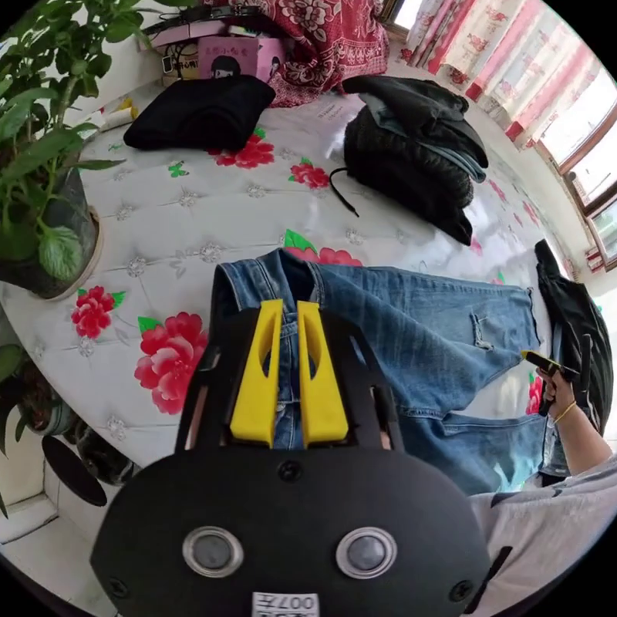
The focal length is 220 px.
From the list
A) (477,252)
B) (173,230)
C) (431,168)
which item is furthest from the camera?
(477,252)

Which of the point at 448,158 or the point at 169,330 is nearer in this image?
the point at 169,330

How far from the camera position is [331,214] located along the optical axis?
0.411 metres

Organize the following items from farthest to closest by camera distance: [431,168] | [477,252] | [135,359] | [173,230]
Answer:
1. [477,252]
2. [431,168]
3. [173,230]
4. [135,359]

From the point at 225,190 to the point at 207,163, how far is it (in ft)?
0.337

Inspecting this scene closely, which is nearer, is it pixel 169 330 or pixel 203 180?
pixel 169 330

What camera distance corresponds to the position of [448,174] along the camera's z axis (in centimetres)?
39.3

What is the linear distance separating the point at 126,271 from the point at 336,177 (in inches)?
18.96

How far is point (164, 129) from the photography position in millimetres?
320

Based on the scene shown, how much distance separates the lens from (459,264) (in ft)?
1.629

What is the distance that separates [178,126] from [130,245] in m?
0.306

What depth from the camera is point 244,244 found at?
0.342 metres

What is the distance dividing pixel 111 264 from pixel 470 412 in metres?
0.750

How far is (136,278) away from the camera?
279 mm

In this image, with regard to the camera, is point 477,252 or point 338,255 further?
point 477,252

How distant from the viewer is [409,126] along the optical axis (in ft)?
1.047

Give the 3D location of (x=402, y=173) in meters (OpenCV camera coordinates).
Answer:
(0.212, -0.292, 0.399)

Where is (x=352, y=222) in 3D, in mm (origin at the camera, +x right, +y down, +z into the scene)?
(91, -175, 419)

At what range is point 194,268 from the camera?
12.19 inches

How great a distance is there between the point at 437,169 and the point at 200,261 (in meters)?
0.540

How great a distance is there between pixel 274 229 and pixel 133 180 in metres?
0.350

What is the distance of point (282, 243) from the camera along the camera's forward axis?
0.361m

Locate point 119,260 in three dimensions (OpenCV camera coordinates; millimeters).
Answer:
(-321, -81, 277)
